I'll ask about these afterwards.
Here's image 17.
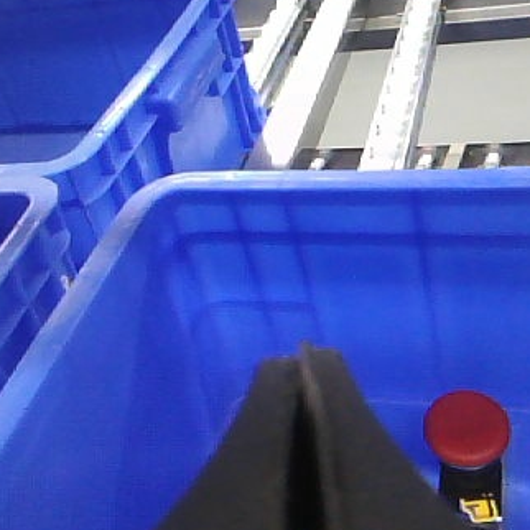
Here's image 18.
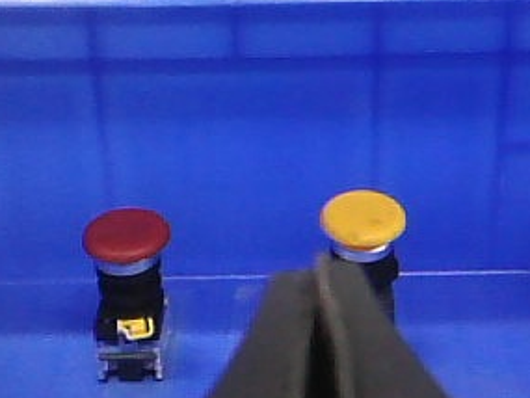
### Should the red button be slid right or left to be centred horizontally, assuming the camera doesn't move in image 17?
Left.

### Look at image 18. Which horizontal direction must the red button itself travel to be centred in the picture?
Right.

